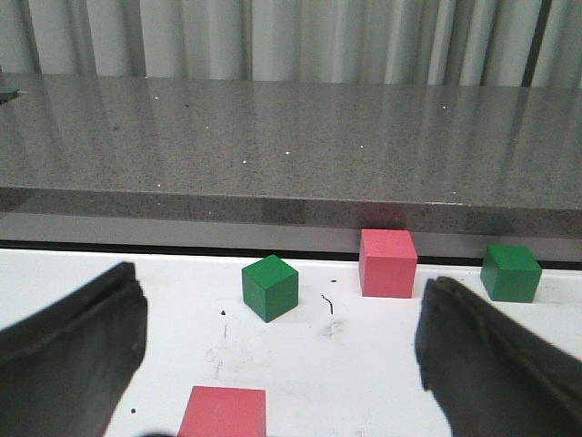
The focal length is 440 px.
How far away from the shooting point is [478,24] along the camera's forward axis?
104.9 cm

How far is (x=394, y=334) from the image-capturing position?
1.608ft

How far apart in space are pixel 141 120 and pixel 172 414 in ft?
1.891

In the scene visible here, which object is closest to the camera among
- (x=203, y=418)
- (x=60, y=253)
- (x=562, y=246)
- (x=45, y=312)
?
(x=45, y=312)

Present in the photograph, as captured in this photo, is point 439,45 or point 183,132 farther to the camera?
point 439,45

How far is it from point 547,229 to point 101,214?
0.580 meters

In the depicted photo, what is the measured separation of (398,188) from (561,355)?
1.754 feet

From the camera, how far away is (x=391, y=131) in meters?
0.797

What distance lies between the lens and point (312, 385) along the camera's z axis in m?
0.431

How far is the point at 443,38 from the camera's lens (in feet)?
3.493

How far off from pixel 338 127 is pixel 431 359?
739mm

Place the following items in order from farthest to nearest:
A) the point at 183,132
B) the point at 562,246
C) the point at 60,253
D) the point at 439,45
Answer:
the point at 439,45, the point at 183,132, the point at 60,253, the point at 562,246

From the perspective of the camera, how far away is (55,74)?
1.179 m

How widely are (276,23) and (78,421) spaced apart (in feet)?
3.567

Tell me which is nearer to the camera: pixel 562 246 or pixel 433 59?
pixel 562 246

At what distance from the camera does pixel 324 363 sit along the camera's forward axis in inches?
17.88

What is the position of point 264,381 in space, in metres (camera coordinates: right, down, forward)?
(-0.027, 0.177, 0.435)

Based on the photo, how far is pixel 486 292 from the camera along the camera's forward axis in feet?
1.811

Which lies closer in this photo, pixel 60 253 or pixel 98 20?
pixel 60 253

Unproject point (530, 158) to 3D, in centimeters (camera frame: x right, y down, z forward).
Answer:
(36.6, -6.0, 68.9)

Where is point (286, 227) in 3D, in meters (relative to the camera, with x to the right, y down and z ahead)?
(-0.006, 0.038, 0.594)

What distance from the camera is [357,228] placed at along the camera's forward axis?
23.04 inches

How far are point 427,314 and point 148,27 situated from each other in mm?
1149
